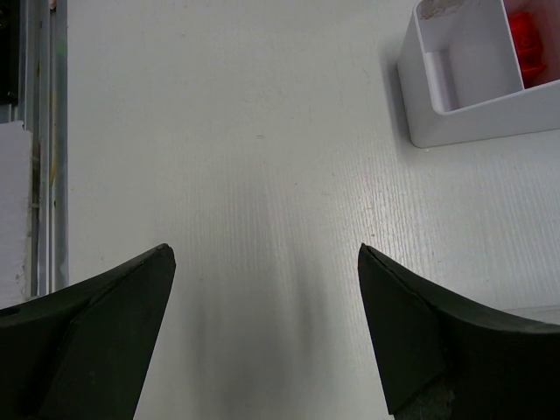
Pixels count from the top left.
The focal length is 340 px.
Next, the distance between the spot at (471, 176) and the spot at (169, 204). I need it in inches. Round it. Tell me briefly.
approx 11 inches
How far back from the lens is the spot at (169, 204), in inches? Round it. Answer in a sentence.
Its depth is about 13 inches.
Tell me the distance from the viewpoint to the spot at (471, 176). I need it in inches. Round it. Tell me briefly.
Close to 12 inches.
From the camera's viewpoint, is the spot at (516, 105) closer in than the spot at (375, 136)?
yes
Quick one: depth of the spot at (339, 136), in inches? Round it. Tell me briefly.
Somewhere near 12 inches.
